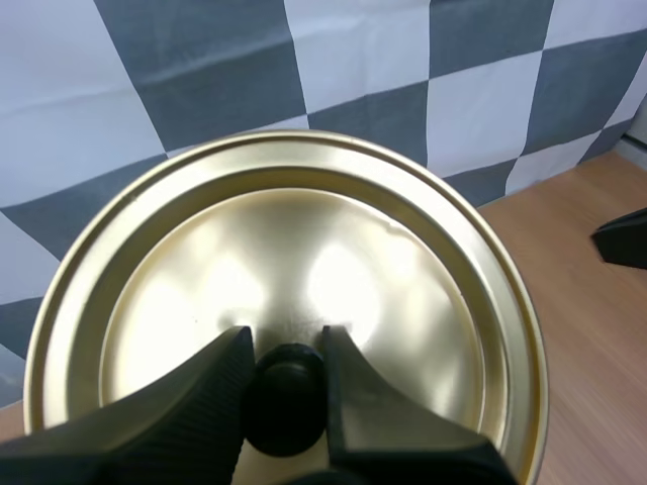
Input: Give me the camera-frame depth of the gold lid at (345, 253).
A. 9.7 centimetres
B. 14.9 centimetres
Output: B
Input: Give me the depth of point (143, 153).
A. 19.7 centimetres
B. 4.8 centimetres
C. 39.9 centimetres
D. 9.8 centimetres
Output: C
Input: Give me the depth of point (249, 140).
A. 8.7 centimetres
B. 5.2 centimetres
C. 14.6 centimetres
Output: C
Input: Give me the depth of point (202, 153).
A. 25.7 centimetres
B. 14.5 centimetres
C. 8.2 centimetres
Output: B
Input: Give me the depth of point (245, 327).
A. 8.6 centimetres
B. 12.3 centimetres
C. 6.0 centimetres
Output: B
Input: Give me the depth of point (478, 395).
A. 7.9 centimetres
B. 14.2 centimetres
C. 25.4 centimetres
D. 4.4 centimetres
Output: B
